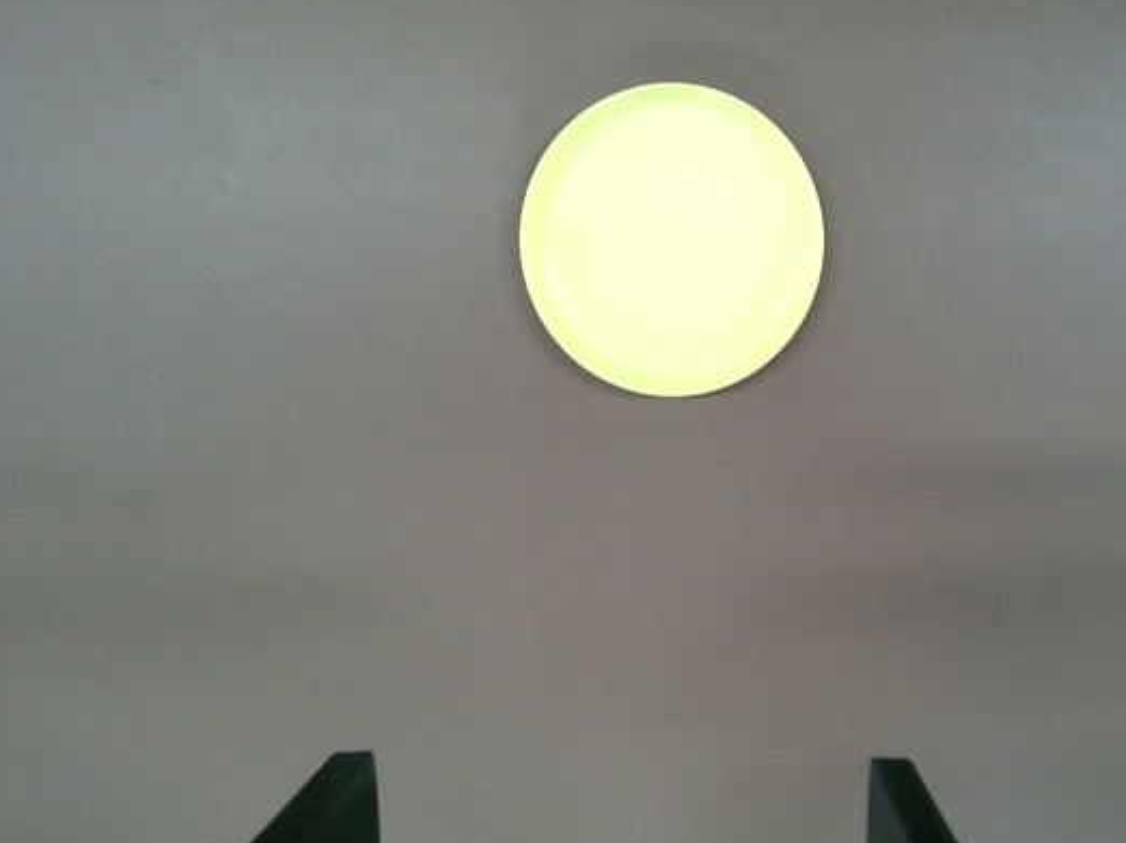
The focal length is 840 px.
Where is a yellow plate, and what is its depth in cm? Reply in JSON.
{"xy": [669, 225], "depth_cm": 51.2}
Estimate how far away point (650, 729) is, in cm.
59.4
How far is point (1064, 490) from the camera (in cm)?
55.9
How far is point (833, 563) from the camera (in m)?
0.568
